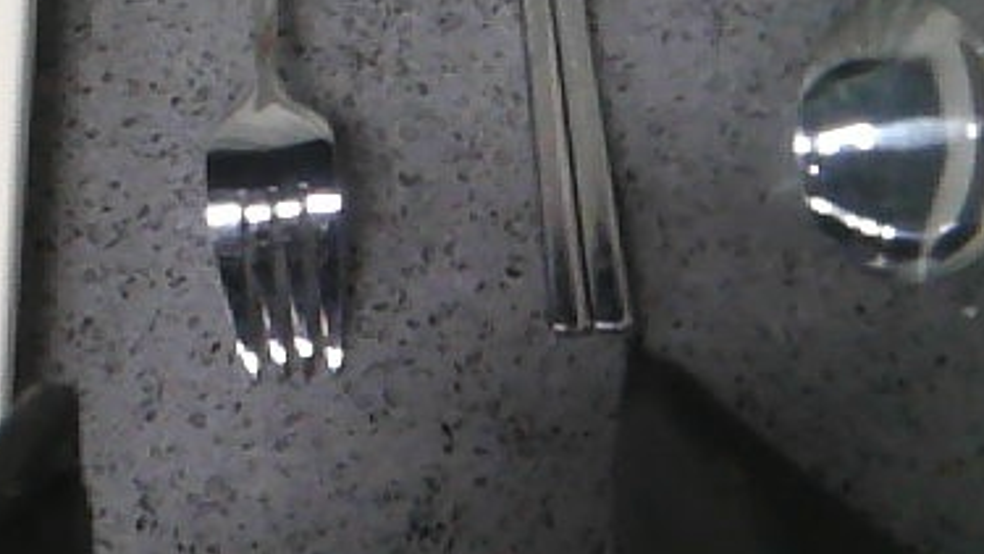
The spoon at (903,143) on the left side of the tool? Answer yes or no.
No

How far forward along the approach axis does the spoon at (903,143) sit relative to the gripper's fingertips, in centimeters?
11.2

